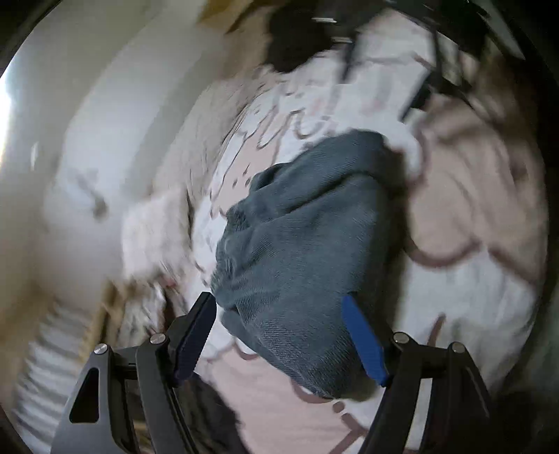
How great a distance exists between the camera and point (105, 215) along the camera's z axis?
1.014 meters

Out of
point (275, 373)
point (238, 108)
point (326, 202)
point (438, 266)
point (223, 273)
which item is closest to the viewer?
point (438, 266)

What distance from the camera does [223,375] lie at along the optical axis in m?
0.306

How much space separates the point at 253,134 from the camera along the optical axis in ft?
1.967

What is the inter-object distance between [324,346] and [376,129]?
0.249m

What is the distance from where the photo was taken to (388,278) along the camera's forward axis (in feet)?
0.545

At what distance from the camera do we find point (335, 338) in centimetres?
13.0

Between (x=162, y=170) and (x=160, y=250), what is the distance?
0.482 meters

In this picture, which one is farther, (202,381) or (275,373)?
(202,381)

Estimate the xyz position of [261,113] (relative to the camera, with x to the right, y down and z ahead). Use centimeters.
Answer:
(-5.2, -41.8, 62.1)

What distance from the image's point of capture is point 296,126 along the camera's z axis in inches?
15.84

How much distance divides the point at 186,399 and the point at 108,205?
4.107 ft

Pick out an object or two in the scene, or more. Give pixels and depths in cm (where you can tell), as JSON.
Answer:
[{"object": "grey garment", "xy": [300, 251], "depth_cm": 19.9}, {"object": "bear-print blanket", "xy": [472, 279]}]

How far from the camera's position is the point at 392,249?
0.561 ft

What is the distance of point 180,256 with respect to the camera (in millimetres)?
702

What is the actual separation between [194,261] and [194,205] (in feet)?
0.903

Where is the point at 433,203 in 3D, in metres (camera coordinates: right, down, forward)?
(0.135, -0.032, 0.148)

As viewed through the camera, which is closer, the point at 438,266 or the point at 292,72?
the point at 438,266
